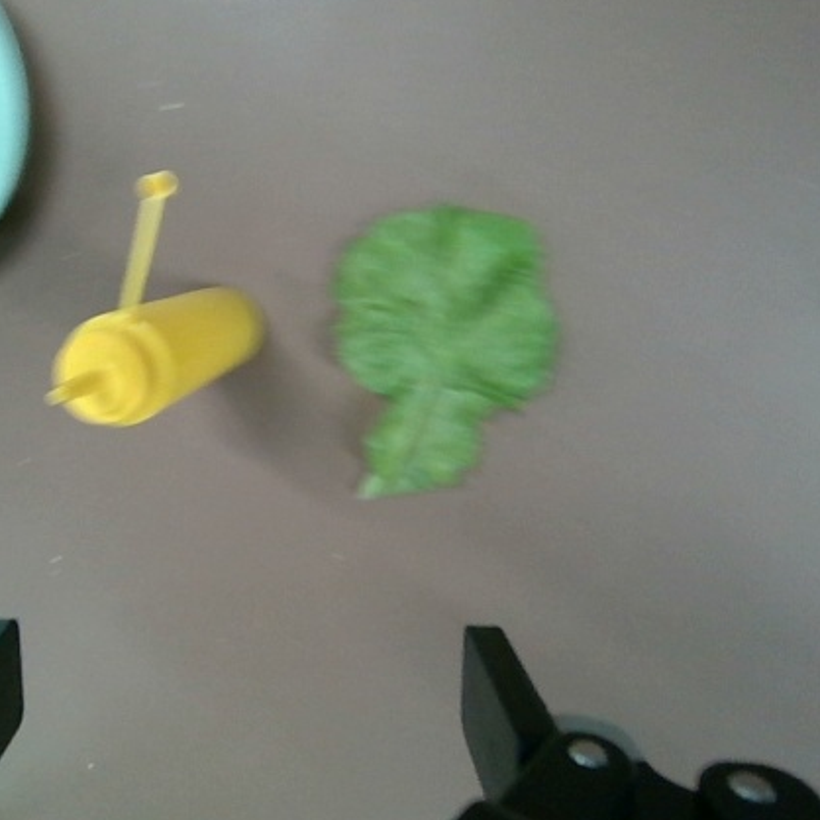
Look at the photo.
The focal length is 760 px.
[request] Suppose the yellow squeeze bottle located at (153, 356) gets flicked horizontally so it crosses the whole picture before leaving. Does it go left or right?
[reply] right
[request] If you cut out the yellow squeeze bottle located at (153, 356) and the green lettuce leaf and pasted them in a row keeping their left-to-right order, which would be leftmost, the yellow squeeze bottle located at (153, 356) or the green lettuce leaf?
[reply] the yellow squeeze bottle
